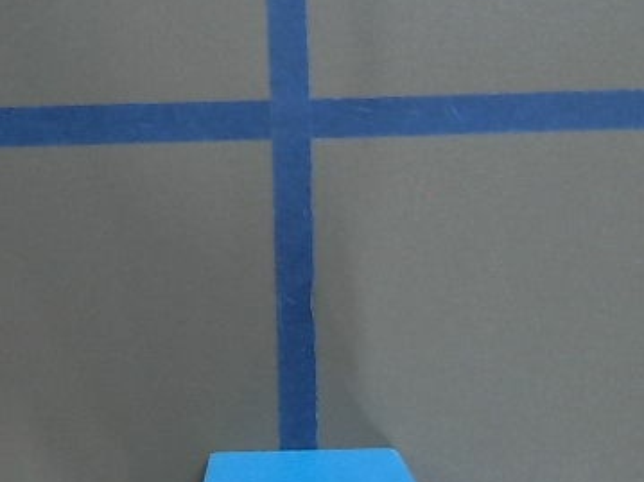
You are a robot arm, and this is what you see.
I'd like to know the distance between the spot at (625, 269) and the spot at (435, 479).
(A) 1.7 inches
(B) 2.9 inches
B
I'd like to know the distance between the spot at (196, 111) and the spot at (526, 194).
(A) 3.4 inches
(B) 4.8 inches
A
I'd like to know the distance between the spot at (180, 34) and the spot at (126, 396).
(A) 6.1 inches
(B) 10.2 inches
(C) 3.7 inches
C
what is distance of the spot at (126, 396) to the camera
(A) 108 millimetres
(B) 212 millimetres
B
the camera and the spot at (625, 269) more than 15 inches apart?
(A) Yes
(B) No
B
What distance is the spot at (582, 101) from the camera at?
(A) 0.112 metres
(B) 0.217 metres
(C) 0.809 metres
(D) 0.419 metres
B
